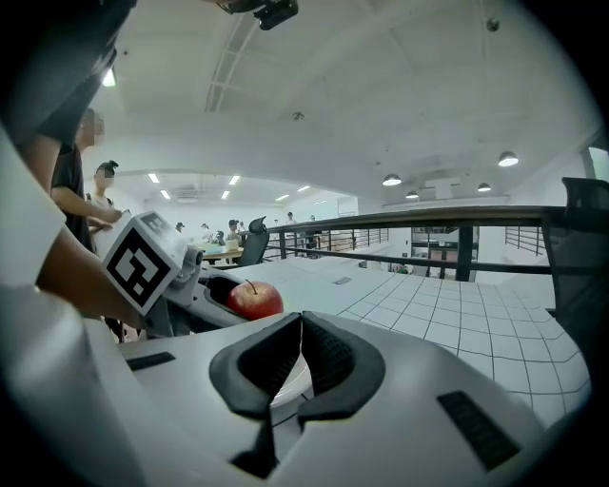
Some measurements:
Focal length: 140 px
* **closer one (pixel x=246, y=111, pixel x=396, y=205):** pixel x=246, y=111
* **depth to pixel x=283, y=247:** 1.47 metres
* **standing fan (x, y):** can't see any standing fan
* **apple in frame:** yes
